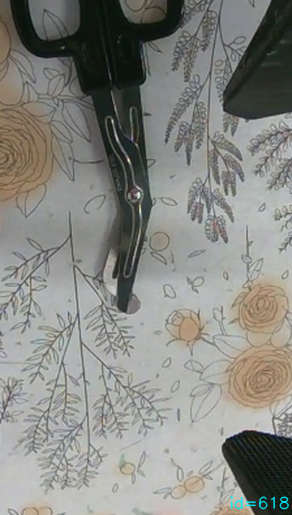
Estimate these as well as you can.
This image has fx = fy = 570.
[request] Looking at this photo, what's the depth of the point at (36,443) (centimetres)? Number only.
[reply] 28.5
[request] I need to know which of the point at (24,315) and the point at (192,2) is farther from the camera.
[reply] point at (24,315)
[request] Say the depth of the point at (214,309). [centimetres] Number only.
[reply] 27.1
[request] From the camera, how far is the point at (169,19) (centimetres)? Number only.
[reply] 21.2
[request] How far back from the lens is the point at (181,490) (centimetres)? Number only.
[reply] 31.6
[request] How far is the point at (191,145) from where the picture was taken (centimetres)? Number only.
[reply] 23.7
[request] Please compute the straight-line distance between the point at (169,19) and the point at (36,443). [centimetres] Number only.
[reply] 20.8
